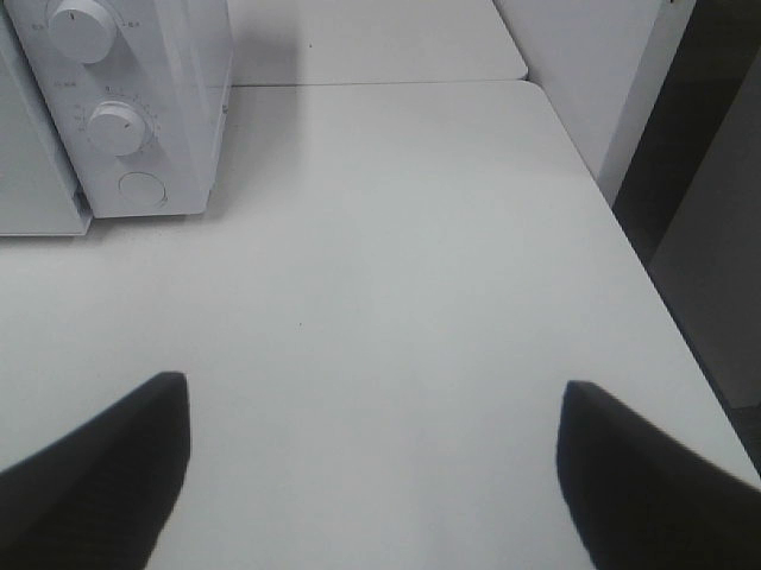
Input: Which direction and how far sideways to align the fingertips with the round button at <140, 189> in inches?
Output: Left: 7 inches
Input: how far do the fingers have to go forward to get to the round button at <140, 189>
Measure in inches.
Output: 15 inches
